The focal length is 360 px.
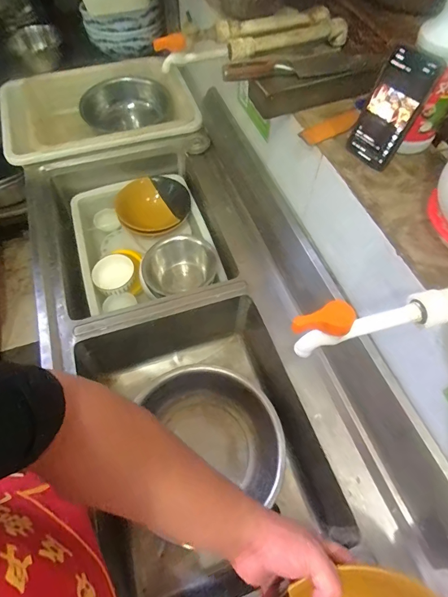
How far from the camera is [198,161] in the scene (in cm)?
108.0

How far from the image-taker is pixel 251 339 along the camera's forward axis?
0.971 m

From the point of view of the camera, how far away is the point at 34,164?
0.997 meters

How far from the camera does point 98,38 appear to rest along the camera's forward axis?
116.9 cm

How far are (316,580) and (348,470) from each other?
0.330 meters

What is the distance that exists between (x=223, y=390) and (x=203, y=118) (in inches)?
32.15

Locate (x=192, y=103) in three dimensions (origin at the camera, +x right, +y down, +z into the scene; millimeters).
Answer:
(-99, -615, 1098)

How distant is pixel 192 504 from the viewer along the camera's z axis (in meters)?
0.361

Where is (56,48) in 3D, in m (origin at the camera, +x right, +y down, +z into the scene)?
(-0.594, -0.883, 1.203)

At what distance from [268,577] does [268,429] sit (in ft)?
1.478

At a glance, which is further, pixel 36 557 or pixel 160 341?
pixel 160 341

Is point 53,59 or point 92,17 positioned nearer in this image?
point 92,17

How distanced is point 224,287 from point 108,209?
508 millimetres

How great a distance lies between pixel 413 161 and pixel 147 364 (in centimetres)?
72.1

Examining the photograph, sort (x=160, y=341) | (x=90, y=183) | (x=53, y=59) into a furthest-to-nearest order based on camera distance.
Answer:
1. (x=53, y=59)
2. (x=90, y=183)
3. (x=160, y=341)

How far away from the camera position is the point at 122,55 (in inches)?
47.10

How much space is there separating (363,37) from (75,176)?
0.826 meters

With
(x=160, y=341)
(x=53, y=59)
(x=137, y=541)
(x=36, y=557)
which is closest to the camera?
(x=36, y=557)

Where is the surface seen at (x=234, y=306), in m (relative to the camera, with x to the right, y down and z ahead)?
(0.024, 0.017, 0.844)

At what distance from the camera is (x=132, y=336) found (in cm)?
81.0

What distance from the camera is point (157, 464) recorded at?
0.356m

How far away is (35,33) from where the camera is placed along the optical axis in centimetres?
122.1

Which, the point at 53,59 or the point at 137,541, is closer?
the point at 137,541
